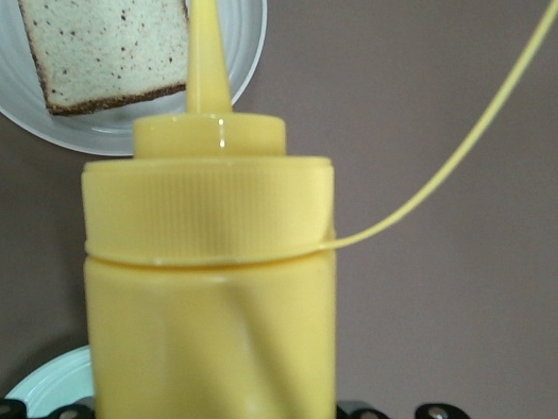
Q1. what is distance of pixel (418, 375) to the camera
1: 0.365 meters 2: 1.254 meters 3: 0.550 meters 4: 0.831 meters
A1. 1

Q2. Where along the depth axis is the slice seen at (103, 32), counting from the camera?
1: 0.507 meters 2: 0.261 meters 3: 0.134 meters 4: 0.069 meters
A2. 2

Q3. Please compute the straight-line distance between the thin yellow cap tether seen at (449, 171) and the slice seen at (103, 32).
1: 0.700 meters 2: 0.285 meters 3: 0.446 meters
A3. 2

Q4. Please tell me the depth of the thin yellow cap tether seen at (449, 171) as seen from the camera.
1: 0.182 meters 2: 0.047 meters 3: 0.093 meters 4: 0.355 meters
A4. 4

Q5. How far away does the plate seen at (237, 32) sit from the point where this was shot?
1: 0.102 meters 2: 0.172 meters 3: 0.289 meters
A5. 3

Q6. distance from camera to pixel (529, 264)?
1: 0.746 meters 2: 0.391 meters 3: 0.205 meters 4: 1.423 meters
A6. 2

